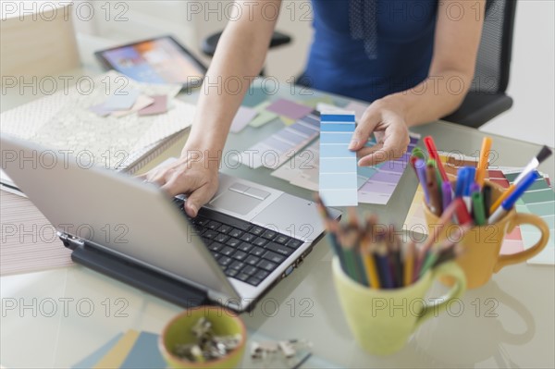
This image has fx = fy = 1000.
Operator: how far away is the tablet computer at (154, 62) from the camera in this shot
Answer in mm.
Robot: 1671mm
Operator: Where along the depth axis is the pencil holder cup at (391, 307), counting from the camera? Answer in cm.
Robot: 97cm
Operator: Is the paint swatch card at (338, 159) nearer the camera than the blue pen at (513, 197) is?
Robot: no
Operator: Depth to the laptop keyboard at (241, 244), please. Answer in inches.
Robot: 45in
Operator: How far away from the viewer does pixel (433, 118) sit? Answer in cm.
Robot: 144cm
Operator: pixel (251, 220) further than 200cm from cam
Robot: no
